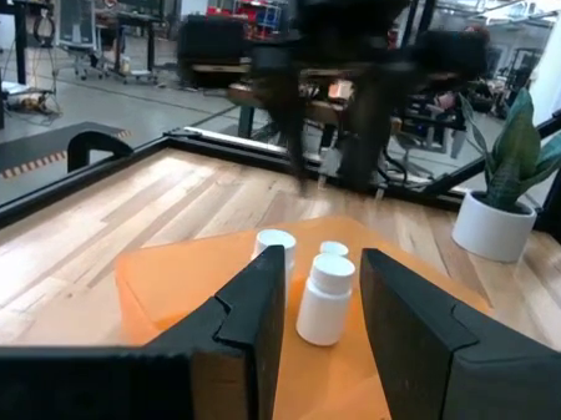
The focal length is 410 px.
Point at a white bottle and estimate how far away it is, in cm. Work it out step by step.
Pixel: (328, 287)
Endpoints: (316, 344), (335, 254)
Span in the image = √((335 - 316)² + (344 - 254)²) = 92 px
Physical span ≈ 8.0 cm
Distance from the camera = focal length · physical span / span in the image = 410 · 8.0 / 92 = 35.7 cm
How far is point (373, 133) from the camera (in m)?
0.256
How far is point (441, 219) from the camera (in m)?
0.695
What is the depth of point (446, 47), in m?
0.246
